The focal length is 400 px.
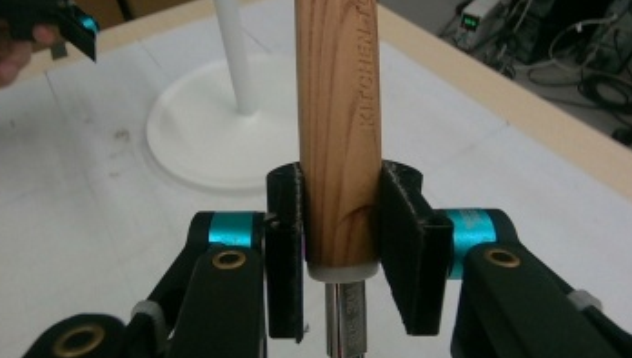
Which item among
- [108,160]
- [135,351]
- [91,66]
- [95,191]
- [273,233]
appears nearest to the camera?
[135,351]

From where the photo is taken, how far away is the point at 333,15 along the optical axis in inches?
3.75

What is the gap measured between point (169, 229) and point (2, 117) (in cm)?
27.6

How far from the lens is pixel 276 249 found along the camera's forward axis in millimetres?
79

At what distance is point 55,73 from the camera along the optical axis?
480 mm

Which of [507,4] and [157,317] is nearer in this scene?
[157,317]

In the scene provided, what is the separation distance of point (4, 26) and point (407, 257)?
375mm

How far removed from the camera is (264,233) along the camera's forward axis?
0.080 meters

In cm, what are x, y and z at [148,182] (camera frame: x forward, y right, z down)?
(35.9, -15.6, 0.3)

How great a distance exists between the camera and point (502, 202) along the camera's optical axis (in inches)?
13.33

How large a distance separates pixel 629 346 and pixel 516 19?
5.562 ft

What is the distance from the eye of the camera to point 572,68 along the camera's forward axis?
1.533 metres

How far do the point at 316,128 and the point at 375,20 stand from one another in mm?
31

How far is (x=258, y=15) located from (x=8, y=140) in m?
0.351

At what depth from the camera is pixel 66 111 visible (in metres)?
0.430

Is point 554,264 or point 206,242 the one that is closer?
point 206,242

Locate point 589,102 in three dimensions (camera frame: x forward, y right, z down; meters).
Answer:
(1.416, 0.955, -0.267)

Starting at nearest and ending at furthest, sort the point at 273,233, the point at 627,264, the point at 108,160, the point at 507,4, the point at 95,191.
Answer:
the point at 273,233 < the point at 627,264 < the point at 95,191 < the point at 108,160 < the point at 507,4

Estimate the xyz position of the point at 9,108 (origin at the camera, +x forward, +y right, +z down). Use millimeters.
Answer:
(437, -353, -82)

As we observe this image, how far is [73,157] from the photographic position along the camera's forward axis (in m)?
0.383

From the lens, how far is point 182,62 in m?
0.488

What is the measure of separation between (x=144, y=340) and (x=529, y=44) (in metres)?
1.737
